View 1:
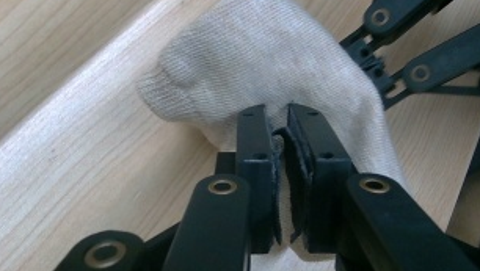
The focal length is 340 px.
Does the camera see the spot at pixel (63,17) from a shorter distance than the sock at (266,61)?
no
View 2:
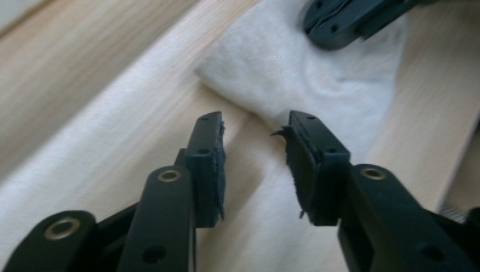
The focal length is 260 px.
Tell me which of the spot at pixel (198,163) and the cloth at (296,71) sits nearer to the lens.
spot at pixel (198,163)
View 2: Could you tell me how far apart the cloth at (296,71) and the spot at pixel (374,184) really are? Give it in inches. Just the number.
2.4
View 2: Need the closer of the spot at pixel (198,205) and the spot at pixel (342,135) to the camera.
spot at pixel (198,205)
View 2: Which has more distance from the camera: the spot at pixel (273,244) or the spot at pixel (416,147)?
spot at pixel (416,147)
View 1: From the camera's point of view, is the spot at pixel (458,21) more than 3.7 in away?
yes
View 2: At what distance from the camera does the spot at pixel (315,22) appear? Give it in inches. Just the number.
4.5
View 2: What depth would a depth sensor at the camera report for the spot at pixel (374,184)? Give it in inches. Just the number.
2.6
